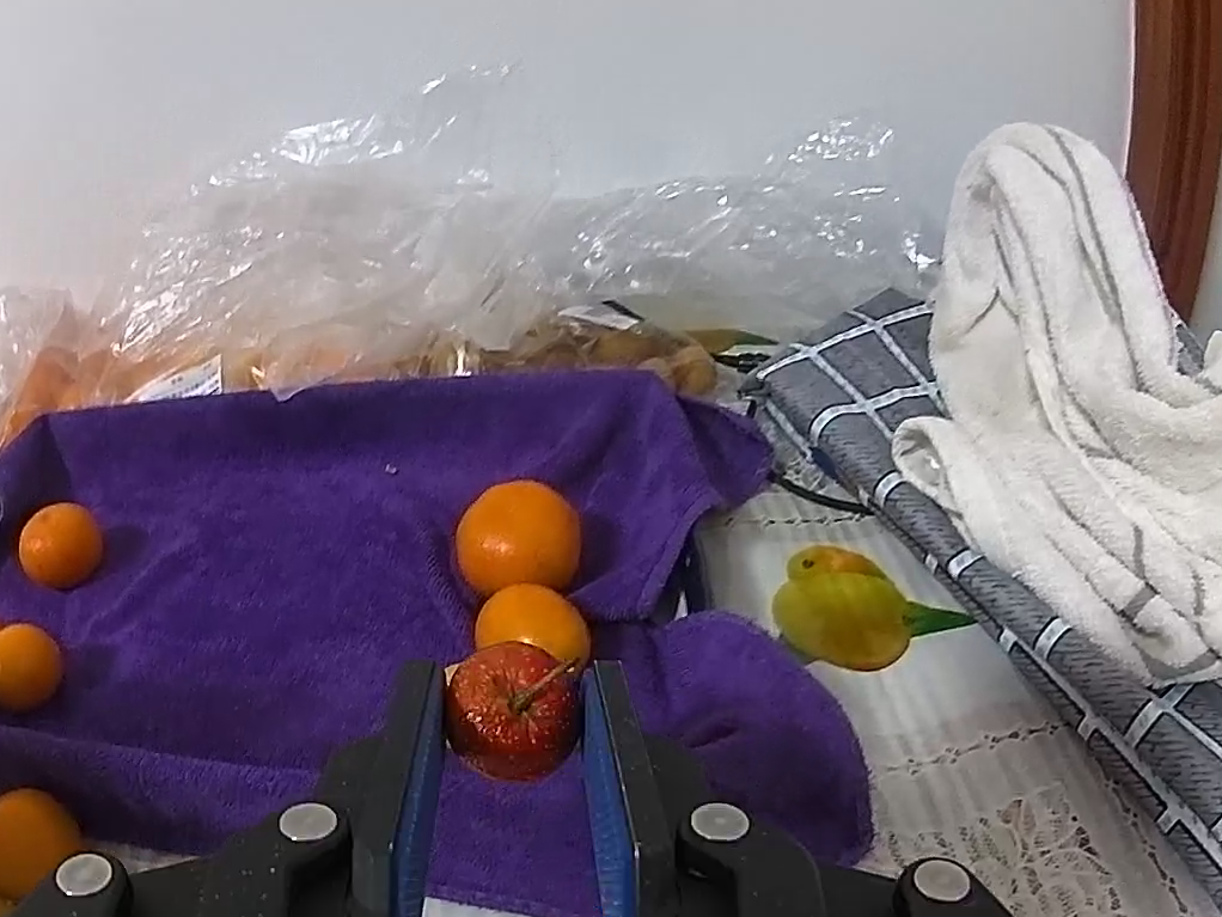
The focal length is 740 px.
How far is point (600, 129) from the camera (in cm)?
36.9
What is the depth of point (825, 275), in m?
0.31
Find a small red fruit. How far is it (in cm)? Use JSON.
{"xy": [507, 698], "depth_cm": 11.0}
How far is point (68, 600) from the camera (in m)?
0.27
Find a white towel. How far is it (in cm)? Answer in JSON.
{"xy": [1144, 494], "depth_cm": 17.1}
